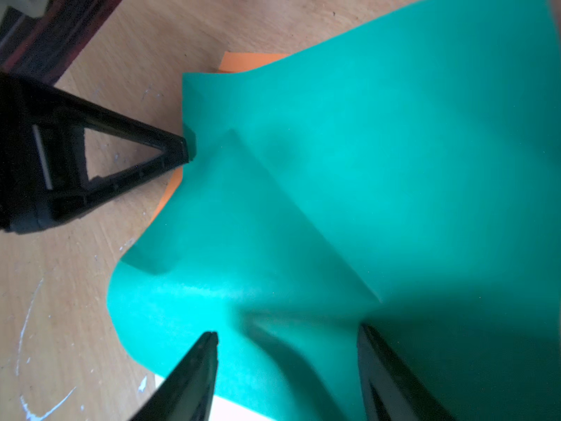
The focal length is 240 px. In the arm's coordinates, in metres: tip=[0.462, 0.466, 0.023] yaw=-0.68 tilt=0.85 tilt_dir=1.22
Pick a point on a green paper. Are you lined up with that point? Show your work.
Green paper: pixel (377, 195)
Spot straight below the gripper: (289, 339)
Gap right in the image ≈ 0.042 m
Gap up in the image ≈ 0.056 m
Image right, in the arm's axes = (cos(yaw), sin(yaw)) = (cos(-0.68), sin(-0.68)) = (0.778, -0.629)
Image up, in the arm's axes = (-sin(yaw), cos(yaw)) = (0.629, 0.778)
Move = gap right · image right + gap up · image up = 0.042 · (0.778, -0.629) + 0.056 · (0.629, 0.778) = (0.068, 0.017) m
Target = tip + move = (0.462, 0.466) + (0.068, 0.017) = (0.530, 0.483) m
Distance to move = √(0.068² + 0.017²) = 0.070 m
Lined up (within 0.02 m)? 0.070 ≥ 0.02, so no
